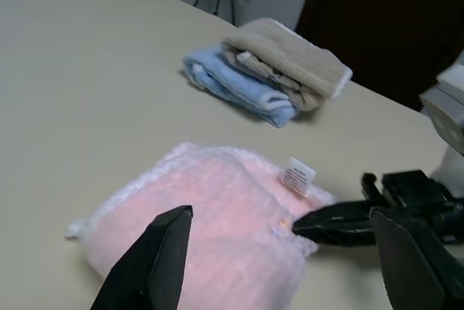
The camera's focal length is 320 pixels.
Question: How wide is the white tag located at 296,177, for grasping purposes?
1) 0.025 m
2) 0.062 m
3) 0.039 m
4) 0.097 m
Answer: 1) 0.025 m

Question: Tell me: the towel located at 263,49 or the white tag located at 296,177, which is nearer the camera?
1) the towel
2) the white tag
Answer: 2) the white tag

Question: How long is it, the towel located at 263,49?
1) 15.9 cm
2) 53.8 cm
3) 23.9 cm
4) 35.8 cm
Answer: 1) 15.9 cm

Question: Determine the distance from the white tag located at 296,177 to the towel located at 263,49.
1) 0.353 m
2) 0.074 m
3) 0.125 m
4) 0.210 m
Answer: 4) 0.210 m

